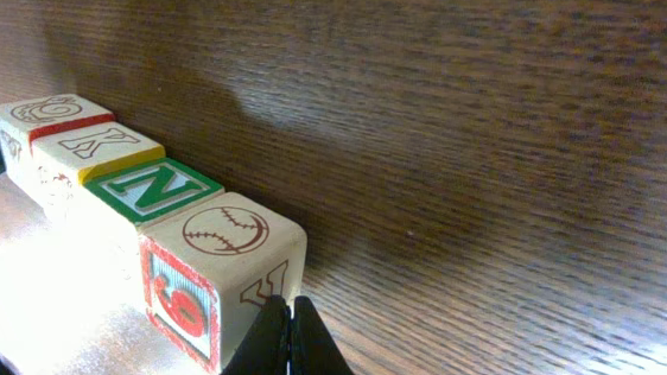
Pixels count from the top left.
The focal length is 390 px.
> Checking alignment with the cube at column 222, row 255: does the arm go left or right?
Left.
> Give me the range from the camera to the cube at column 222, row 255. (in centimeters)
8.6cm.
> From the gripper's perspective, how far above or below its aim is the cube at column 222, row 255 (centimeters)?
Up 1.9cm.
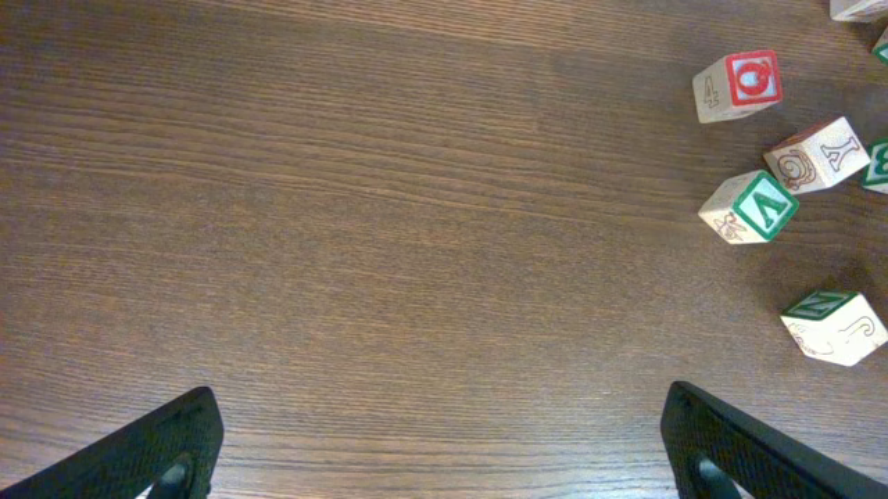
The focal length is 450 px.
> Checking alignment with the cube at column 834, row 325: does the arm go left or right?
Right.
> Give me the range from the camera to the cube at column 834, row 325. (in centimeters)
24.7cm.
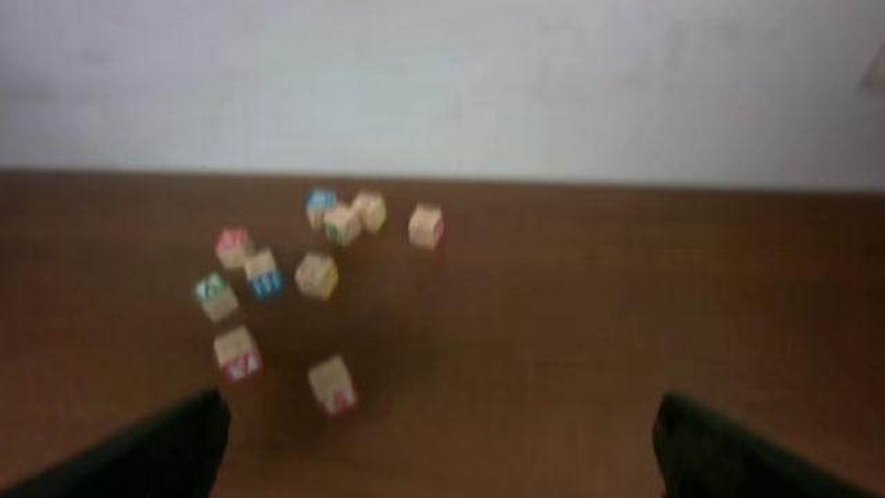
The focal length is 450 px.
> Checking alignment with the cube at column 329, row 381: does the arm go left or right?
Left.
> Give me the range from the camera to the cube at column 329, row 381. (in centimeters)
37.4cm.
